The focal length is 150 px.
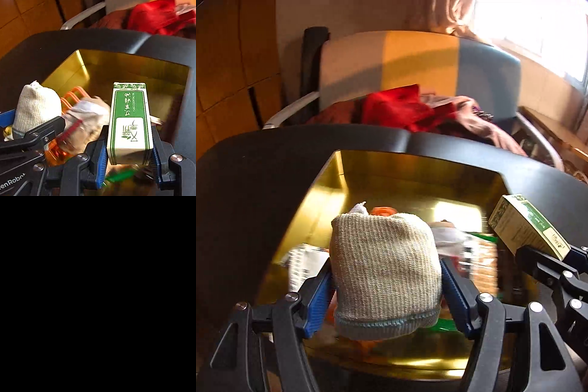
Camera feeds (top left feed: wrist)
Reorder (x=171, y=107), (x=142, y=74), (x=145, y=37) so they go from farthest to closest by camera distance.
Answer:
(x=145, y=37) > (x=142, y=74) > (x=171, y=107)

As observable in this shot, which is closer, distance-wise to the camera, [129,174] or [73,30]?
[129,174]

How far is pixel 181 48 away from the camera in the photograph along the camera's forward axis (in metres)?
0.346

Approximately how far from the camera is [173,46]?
361mm

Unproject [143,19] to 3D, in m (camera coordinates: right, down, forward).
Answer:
(0.202, -0.367, 0.594)

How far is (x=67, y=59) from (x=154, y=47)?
243 millimetres

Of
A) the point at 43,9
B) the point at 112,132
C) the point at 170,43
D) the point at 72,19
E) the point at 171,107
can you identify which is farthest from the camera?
the point at 43,9

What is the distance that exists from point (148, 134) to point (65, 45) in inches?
21.43

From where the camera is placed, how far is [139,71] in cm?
29.7

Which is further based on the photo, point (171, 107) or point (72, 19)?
point (72, 19)

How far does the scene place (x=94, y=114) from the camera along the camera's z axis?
18.7 cm

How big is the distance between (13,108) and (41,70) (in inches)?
6.36

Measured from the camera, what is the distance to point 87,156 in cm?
8.3

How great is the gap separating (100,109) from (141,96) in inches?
3.18

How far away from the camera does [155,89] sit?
271 millimetres

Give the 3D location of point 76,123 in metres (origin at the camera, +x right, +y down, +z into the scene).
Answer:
(-0.026, 0.031, 0.177)

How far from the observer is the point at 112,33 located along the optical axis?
1.691ft

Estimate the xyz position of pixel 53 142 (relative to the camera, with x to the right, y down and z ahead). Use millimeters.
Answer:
(-71, 69, 217)

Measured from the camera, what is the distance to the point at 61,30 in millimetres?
724

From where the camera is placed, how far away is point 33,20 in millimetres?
1045

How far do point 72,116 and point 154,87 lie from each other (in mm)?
174

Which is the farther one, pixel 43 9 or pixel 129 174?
pixel 43 9

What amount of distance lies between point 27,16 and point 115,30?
35.87 inches
